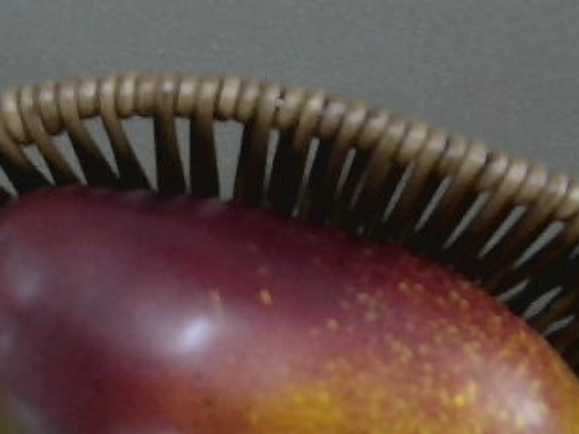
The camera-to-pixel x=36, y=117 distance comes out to 14 cm.
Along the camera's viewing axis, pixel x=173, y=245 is 13 cm out.
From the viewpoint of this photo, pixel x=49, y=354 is 12 cm away.
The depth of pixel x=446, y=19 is 18 cm.
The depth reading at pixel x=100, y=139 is 15 cm.
